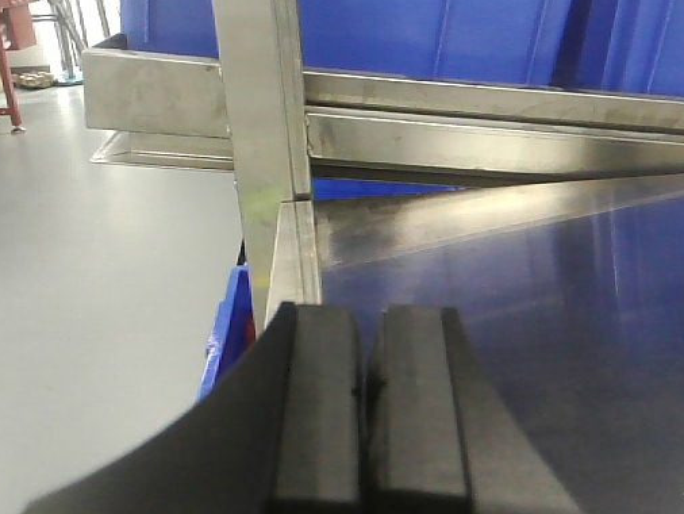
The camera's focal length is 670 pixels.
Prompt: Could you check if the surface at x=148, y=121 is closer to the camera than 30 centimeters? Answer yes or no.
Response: No

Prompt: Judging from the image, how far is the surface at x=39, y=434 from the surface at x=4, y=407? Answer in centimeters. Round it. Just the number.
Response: 14

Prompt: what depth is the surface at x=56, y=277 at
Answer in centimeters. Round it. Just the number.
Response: 196

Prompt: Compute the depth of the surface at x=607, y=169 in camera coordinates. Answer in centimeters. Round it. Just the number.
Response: 58

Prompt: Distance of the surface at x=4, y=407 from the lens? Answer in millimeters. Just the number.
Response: 1446

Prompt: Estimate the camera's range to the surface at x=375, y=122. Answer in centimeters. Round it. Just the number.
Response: 54

